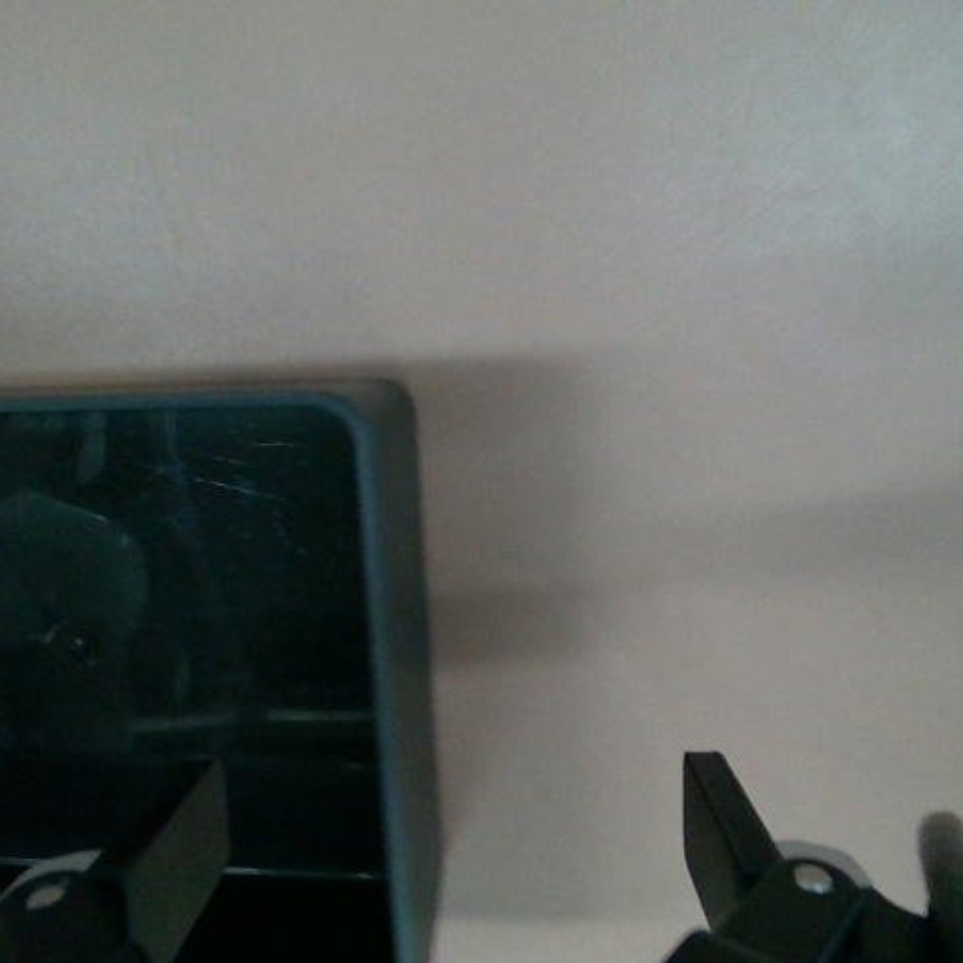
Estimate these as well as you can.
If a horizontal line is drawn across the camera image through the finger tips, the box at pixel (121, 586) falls above it.
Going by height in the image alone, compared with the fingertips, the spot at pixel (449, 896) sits lower.
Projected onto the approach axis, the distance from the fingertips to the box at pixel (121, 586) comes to 14.2 cm.
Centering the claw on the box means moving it 13.9 cm left and 0.3 cm up.
